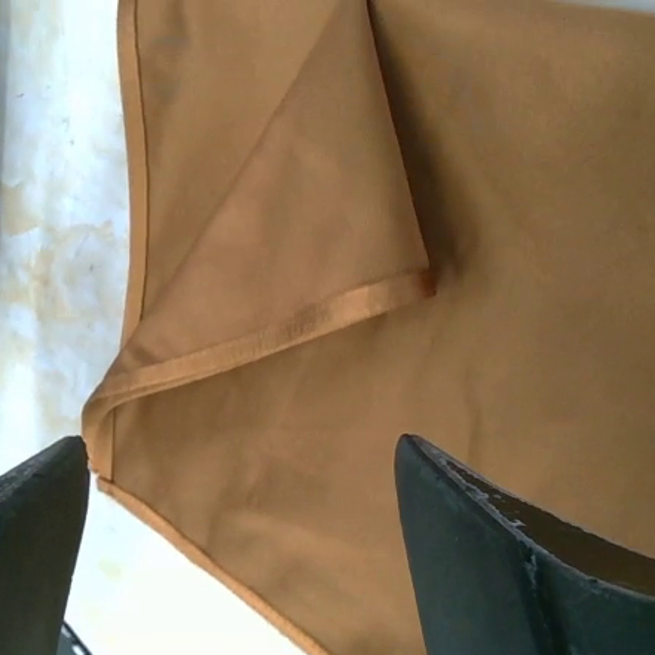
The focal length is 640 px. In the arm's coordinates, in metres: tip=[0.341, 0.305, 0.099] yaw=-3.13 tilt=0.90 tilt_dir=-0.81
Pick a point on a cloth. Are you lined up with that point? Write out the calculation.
Cloth: at (510, 214)
Spot straight below the gripper: (404, 378)
Error right in the image ≈ 0.030 m
Error up in the image ≈ 0.053 m
Image right, in the arm's axes = (cos(yaw), sin(yaw)) = (cos(-3.13), sin(-3.13)) = (-1.000, -0.012)
Image up, in the arm's axes = (-sin(yaw), cos(yaw)) = (0.012, -1.000)
Move = error right * image right + error up * image up = 0.030 * (-1.000, -0.012) + 0.053 * (0.012, -1.000) = (-0.029, -0.053) m
New position = tip + move = (0.341, 0.305) + (-0.029, -0.053) = (0.312, 0.252) m
Length of the move = sqrt((-0.029)^2 + (-0.053)^2) = 0.060 m
Lined up (within 0.02 m)? 0.060 >= 0.02, so no
